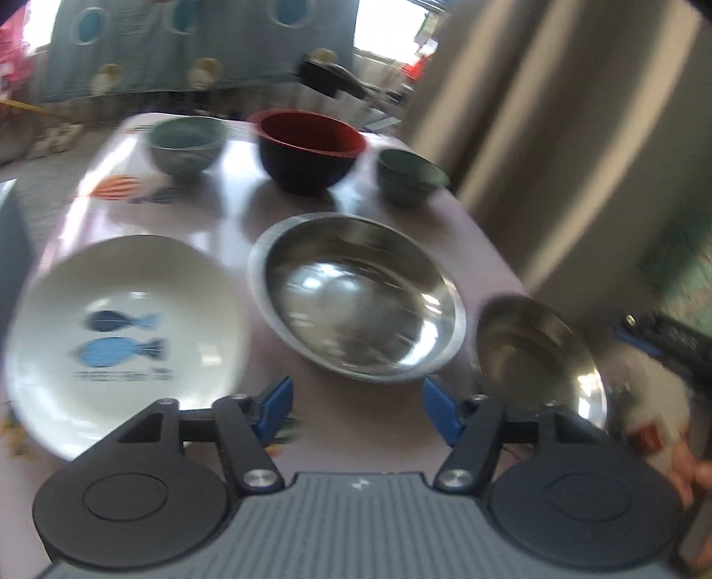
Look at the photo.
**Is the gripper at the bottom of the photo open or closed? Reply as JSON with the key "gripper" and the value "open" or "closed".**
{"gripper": "open"}

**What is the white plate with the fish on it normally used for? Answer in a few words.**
serving food

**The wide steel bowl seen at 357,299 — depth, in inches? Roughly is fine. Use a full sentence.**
Seen from the camera, the wide steel bowl seen at 357,299 lies at a depth of 12 inches.

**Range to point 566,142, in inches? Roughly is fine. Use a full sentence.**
From the viewpoint of this photo, point 566,142 is 28 inches away.

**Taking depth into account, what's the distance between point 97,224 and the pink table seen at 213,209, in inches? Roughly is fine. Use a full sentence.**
The 3D distance between point 97,224 and the pink table seen at 213,209 comes to 6 inches.

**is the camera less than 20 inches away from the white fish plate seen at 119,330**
yes

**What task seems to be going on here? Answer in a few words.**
handling dishes on a table

